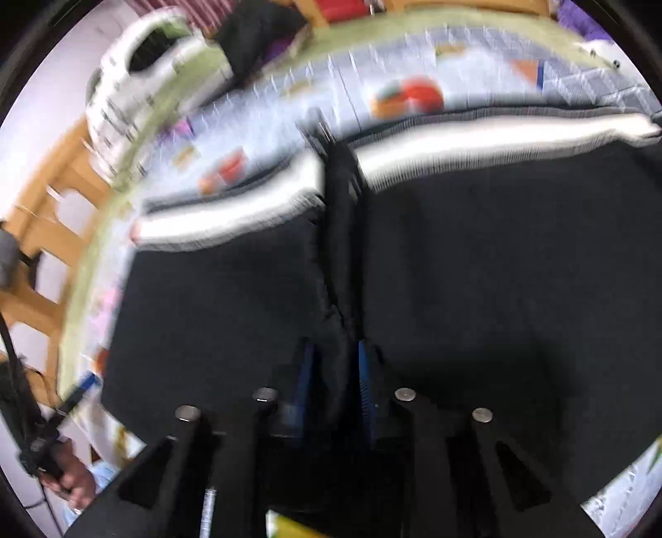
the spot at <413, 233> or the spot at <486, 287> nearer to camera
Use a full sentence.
In the depth comparison of the spot at <413, 233> and the spot at <486, 287>, the closer one is the spot at <486, 287>.
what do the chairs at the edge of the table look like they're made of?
they look like they're made of light-coloured wood.
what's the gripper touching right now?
it seems to be touching or pinching the black fabric in front of it.
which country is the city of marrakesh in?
marrakesh is in morocco.
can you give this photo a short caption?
a wrist camera's view of dark clothing laid out on a patterned tablecloth, with wooden chairs behind.
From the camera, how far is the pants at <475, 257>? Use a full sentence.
Looking through the camera, the pants at <475, 257> is about 12.4 cm away.
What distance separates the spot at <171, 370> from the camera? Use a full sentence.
The spot at <171, 370> lies at roughly 16.4 cm from the camera.
